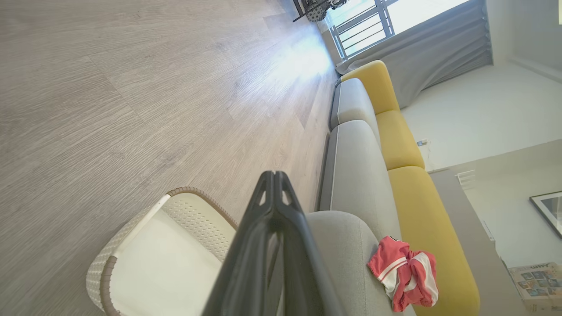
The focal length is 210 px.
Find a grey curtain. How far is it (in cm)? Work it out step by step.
Location: (430, 57)
Opposite edges: (407, 30), (435, 84)
Apparent span = sqrt((435 - 407)^2 + (84 - 30)^2) = 61 px
Actual span ≈ 91.7 cm
Distance = focal length * actual span / apparent span = 210 * 91.7 / 61 = 315.7 cm
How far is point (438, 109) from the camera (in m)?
2.878
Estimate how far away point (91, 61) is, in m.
0.468
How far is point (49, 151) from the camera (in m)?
0.364
